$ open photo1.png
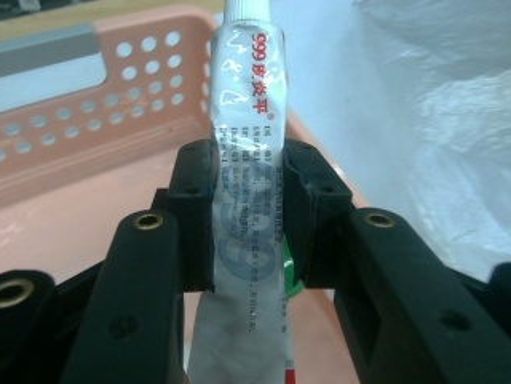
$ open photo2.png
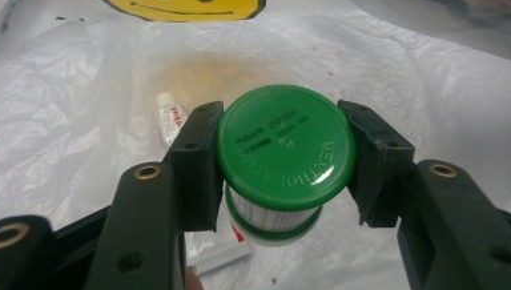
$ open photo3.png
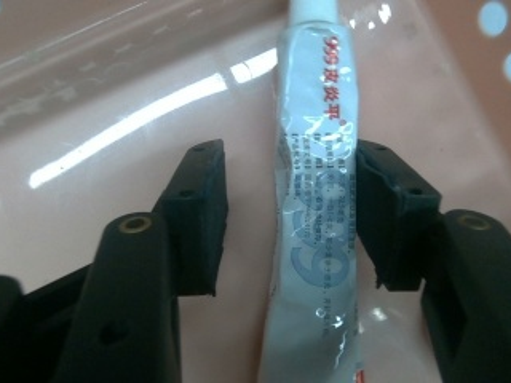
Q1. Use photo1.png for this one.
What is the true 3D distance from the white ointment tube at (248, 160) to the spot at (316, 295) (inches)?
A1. about 5.3 in

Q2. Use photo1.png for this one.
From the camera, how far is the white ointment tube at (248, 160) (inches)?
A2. about 3.6 in

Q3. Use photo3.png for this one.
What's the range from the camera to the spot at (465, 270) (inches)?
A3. about 2.4 in

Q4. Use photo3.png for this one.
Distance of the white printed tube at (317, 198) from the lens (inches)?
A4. about 3.5 in

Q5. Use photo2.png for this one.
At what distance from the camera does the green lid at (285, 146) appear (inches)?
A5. about 3.0 in

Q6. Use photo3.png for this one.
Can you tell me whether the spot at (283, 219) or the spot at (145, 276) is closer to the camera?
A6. the spot at (145, 276)

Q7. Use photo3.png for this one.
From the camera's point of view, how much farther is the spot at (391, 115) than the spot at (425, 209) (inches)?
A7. about 1.4 in

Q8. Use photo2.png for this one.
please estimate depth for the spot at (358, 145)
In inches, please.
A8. about 3.0 in

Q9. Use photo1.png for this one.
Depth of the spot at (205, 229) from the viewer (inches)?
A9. about 3.2 in

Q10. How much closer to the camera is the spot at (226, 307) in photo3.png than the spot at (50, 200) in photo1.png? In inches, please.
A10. 4.1 in

